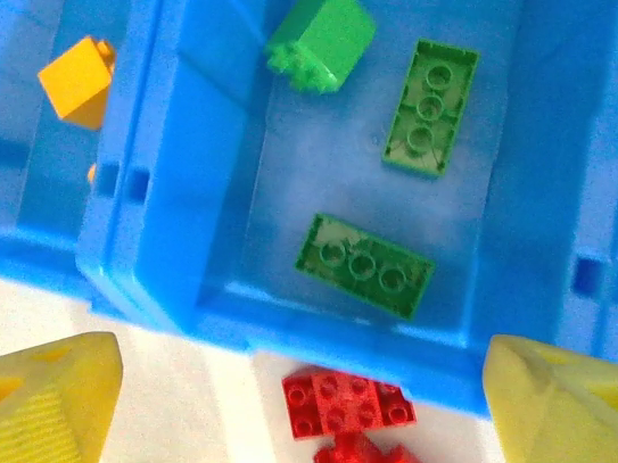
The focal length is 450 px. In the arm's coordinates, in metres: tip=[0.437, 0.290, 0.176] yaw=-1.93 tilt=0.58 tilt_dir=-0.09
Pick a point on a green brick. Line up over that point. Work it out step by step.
Green brick: pixel (371, 269)
Where the gripper would land: (347, 285)
Error right in the picture ≈ 0.012 m
Error up in the picture ≈ 0.009 m
Picture right, in the arm's axes = (cos(yaw), sin(yaw)) = (cos(-1.93), sin(-1.93)) = (-0.352, -0.936)
Picture up, in the arm's axes = (-sin(yaw), cos(yaw)) = (0.936, -0.352)
Move = error right · picture right + error up · picture up = 0.012 · (-0.352, -0.936) + 0.009 · (0.936, -0.352) = (0.004, -0.014) m
New position = tip + move = (0.437, 0.290) + (0.004, -0.014) = (0.441, 0.276) m
Length of the move = √(0.004² + (-0.014)²) = 0.015 m
Lined up before moving (within 0.02 m)? 0.015 < 0.02, so yes
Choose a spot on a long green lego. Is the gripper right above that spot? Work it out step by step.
Long green lego: pixel (318, 44)
Where the gripper would land: (347, 285)
Error right in the picture ≈ -0.012 m
Error up in the picture ≈ 0.116 m
Picture right, in the arm's axes = (cos(yaw), sin(yaw)) = (cos(-1.93), sin(-1.93)) = (-0.352, -0.936)
Picture up, in the arm's axes = (-sin(yaw), cos(yaw)) = (0.936, -0.352)
Move = error right · picture right + error up · picture up = -0.012 · (-0.352, -0.936) + 0.116 · (0.936, -0.352) = (0.113, -0.030) m
New position = tip + move = (0.437, 0.290) + (0.113, -0.030) = (0.550, 0.260) m
Length of the move = √(0.113² + (-0.030)²) = 0.117 m
Lined up (within 0.02 m)? 0.117 ≥ 0.02, so no
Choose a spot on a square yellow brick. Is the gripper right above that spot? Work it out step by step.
Square yellow brick: pixel (75, 81)
Where the gripper would land: (347, 285)
Error right in the picture ≈ -0.147 m
Error up in the picture ≈ 0.109 m
Picture right, in the arm's axes = (cos(yaw), sin(yaw)) = (cos(-1.93), sin(-1.93)) = (-0.352, -0.936)
Picture up, in the arm's axes = (-sin(yaw), cos(yaw)) = (0.936, -0.352)
Move = error right · picture right + error up · picture up = -0.147 · (-0.352, -0.936) + 0.109 · (0.936, -0.352) = (0.154, 0.099) m
New position = tip + move = (0.437, 0.290) + (0.154, 0.099) = (0.591, 0.389) m
Length of the move = √(0.154² + 0.099²) = 0.183 m
Lined up (within 0.02 m)? 0.183 ≥ 0.02, so no
